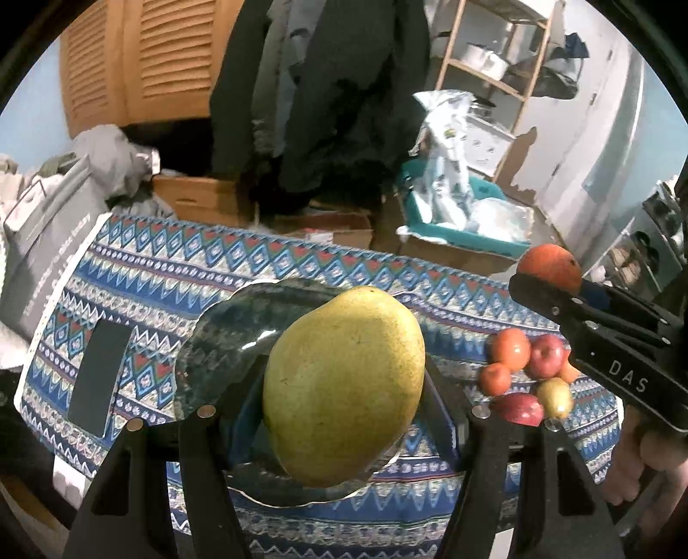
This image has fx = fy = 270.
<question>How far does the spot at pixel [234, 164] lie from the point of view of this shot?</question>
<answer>Roughly 53.7 cm</answer>
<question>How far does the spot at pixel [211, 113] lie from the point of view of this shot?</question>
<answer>Roughly 45.0 cm</answer>
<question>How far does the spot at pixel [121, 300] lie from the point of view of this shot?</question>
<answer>Roughly 28.8 cm</answer>
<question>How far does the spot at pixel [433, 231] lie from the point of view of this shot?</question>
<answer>Roughly 53.3 cm</answer>
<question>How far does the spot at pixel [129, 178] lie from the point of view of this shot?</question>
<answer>Roughly 50.1 cm</answer>
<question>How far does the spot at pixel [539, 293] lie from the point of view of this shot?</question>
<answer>Roughly 12.0 cm</answer>
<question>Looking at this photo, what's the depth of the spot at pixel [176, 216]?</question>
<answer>Roughly 77.6 cm</answer>
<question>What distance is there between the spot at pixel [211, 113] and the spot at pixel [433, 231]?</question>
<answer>Roughly 57.4 cm</answer>
